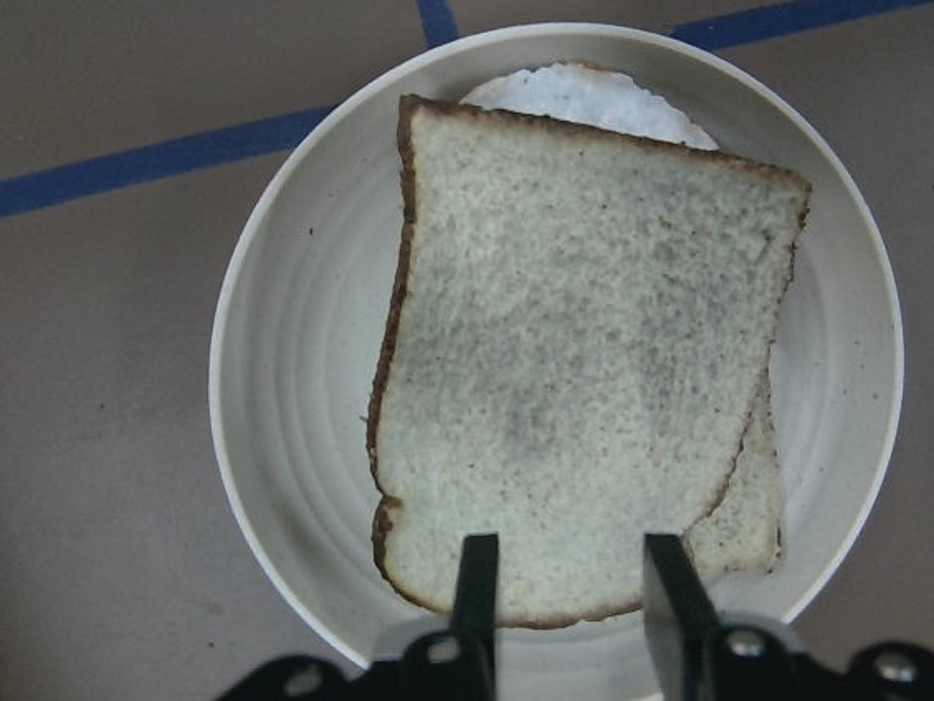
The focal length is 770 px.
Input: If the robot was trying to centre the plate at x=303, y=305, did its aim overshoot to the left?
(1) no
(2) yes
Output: (1) no
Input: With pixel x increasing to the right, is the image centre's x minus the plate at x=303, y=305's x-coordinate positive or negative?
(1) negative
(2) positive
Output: (2) positive
